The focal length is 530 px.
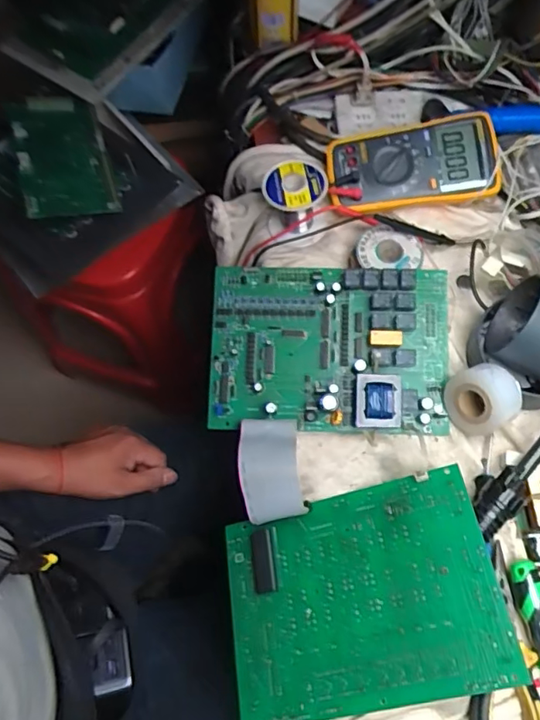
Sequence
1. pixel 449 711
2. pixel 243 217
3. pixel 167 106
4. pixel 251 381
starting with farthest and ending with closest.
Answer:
pixel 167 106, pixel 243 217, pixel 251 381, pixel 449 711

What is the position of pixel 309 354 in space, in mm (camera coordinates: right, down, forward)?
(39, -5, 506)

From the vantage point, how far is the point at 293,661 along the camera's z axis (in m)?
0.418

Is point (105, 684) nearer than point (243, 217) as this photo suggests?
Yes

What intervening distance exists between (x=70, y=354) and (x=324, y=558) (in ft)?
2.581

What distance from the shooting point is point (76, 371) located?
44.57 inches

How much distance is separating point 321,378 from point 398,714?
27.5 centimetres

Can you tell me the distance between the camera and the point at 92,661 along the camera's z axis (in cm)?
42.2

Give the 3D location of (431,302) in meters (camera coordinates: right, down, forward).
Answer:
(0.156, -0.055, 0.502)

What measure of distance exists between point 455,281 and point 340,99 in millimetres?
267

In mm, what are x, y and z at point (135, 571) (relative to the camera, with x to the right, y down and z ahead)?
(-149, 234, 596)

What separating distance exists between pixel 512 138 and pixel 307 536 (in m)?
0.493

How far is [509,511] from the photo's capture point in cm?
42.6

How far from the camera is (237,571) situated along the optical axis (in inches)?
18.43

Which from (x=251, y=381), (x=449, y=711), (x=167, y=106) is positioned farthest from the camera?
(x=167, y=106)

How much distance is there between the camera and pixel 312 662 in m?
0.412

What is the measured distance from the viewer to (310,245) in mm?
559

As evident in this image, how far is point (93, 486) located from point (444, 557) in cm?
36.2

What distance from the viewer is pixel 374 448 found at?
481mm

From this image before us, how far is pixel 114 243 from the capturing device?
760mm

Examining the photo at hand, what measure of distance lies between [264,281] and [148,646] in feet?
1.298

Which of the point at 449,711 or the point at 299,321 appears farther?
the point at 299,321
